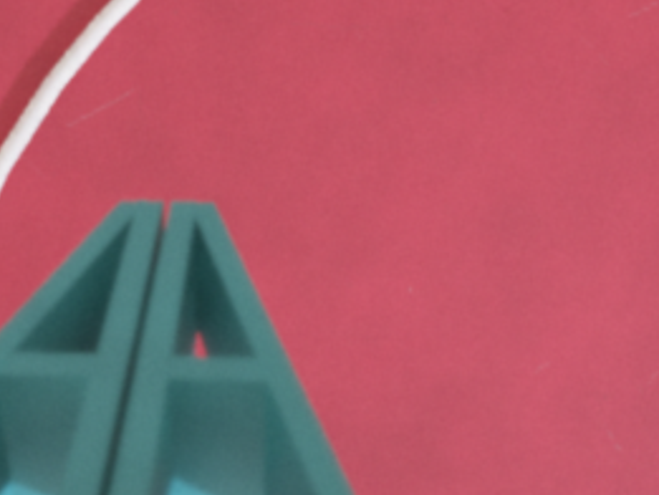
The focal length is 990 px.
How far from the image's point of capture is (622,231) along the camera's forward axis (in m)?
0.379

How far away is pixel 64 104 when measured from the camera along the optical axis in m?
0.319

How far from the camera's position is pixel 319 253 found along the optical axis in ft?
1.161

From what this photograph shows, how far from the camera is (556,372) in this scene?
1.273ft

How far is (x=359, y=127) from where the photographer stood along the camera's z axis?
34.5cm
